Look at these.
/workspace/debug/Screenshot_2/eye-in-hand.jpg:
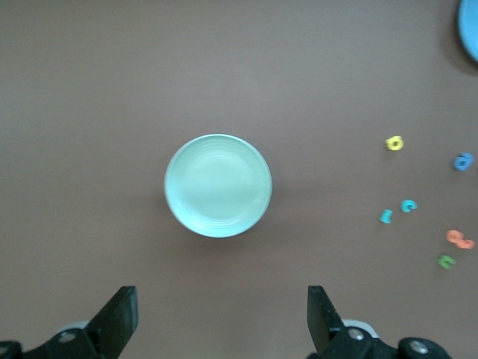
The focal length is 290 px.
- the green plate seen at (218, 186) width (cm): 20.3
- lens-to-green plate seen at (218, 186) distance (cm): 56.6
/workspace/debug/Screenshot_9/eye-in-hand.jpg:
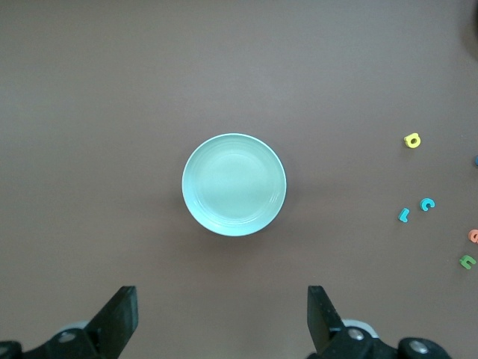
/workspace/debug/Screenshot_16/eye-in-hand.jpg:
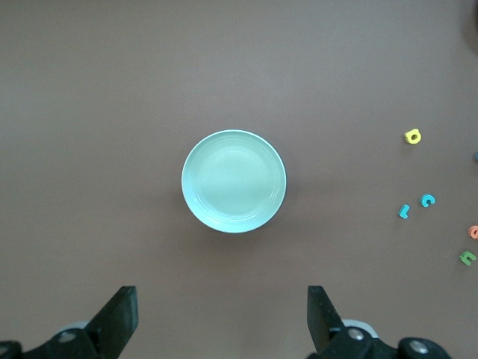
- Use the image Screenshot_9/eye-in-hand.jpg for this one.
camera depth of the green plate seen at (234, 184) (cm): 56.9
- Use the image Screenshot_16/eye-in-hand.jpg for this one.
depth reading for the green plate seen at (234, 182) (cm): 56.8
